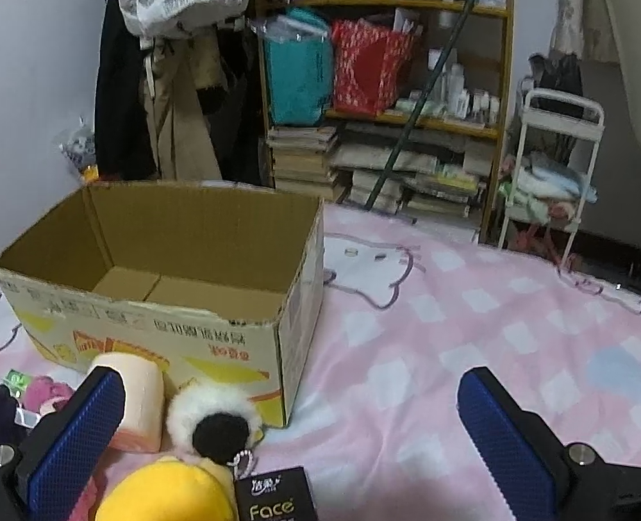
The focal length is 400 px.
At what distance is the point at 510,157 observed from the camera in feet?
3.007

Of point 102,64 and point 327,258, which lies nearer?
point 327,258

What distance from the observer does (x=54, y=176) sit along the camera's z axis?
1071 mm

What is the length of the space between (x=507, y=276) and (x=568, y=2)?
90.9 cm

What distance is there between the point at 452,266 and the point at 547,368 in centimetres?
16.6

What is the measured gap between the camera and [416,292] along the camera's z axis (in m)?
0.388

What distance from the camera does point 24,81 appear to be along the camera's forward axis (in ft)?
2.840

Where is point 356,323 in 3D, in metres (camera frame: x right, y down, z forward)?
(0.033, 0.057, 0.354)

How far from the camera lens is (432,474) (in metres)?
0.236

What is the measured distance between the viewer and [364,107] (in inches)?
39.79

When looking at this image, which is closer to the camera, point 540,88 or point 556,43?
point 540,88

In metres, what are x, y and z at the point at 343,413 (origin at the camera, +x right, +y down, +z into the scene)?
(0.018, 0.114, 0.279)

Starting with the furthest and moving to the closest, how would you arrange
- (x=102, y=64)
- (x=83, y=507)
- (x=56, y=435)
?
(x=102, y=64) > (x=83, y=507) > (x=56, y=435)

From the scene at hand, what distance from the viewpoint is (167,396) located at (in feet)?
0.868

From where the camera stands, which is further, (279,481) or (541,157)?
(541,157)

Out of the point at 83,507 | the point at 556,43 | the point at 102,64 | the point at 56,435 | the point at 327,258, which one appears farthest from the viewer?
the point at 102,64

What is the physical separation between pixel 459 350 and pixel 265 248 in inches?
7.65

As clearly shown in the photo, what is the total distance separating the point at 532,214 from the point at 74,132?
1331mm

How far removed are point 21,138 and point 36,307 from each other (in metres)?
1.060

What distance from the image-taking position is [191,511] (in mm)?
182

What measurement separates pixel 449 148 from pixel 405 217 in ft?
0.800

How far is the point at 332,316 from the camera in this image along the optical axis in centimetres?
36.1

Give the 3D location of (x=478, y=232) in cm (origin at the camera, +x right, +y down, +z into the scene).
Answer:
(46.0, -8.0, 108.5)
